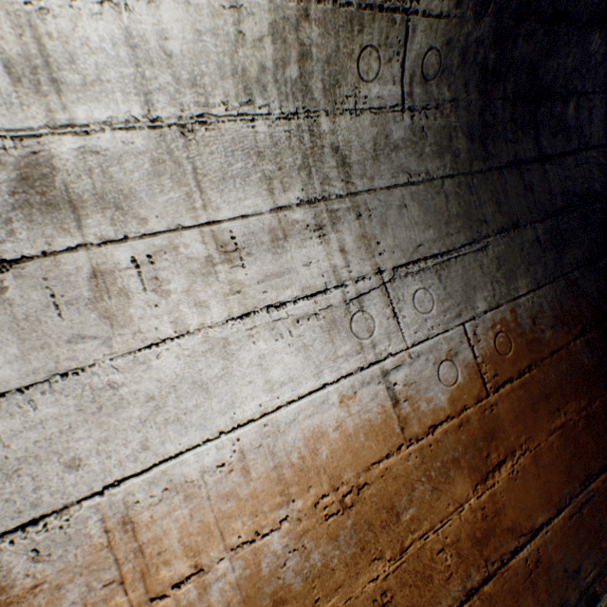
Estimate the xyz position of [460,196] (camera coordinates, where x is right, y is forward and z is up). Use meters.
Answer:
(0.77, 1.48, 0.52)

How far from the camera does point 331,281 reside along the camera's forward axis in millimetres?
1174

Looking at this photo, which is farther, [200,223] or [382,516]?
[382,516]

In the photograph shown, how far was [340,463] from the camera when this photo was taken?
108cm

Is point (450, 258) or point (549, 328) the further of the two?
point (549, 328)

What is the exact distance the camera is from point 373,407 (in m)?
1.15

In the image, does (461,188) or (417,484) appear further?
(461,188)

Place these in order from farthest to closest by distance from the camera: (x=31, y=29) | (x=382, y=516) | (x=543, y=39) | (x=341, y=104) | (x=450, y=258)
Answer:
(x=543, y=39) > (x=450, y=258) > (x=341, y=104) > (x=382, y=516) > (x=31, y=29)

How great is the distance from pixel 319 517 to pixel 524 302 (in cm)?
139

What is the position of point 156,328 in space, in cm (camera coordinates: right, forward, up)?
(-46, 94, -8)

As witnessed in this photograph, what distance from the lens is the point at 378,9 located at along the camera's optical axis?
3.65ft

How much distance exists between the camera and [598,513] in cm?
149

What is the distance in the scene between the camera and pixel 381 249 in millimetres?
1279

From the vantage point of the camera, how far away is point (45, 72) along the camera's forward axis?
0.80 metres

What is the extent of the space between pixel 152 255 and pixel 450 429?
1.32 m

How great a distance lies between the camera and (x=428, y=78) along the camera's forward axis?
133 cm

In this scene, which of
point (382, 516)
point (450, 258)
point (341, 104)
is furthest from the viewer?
point (450, 258)

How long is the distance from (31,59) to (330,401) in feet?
4.27

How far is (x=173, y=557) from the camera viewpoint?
864 millimetres

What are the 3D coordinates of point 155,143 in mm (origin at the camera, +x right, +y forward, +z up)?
(-462, 945, 498)

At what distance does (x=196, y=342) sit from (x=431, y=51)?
151cm

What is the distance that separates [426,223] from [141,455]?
55.1 inches

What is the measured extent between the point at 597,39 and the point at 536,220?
1.12 meters
